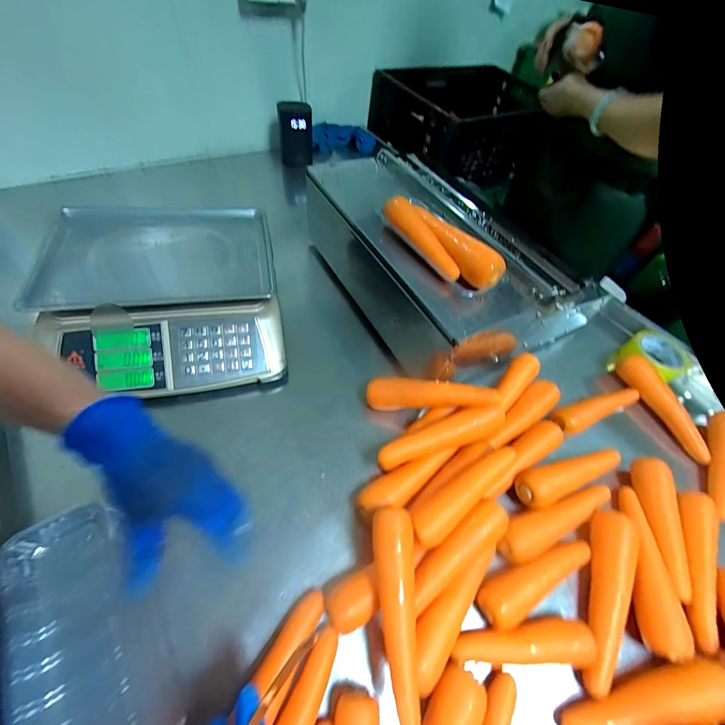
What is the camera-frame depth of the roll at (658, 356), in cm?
65.2
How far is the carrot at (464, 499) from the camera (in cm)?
41.0
